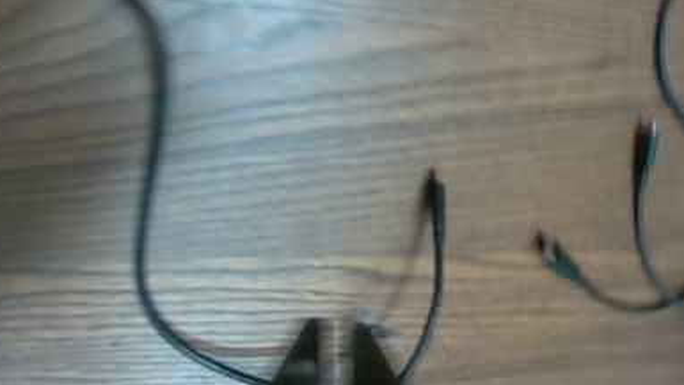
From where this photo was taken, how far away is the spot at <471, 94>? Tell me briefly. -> It's roughly 30.5 cm from the lens.
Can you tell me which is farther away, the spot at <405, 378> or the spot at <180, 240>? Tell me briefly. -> The spot at <405, 378>, I'd say.
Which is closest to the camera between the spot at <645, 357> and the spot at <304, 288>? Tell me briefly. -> That's the spot at <304, 288>.
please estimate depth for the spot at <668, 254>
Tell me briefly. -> Estimated at 39.2 cm.
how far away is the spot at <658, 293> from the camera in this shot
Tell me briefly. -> Estimated at 40.0 cm.
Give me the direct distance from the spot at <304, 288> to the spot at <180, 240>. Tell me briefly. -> Roughly 7.0 cm.
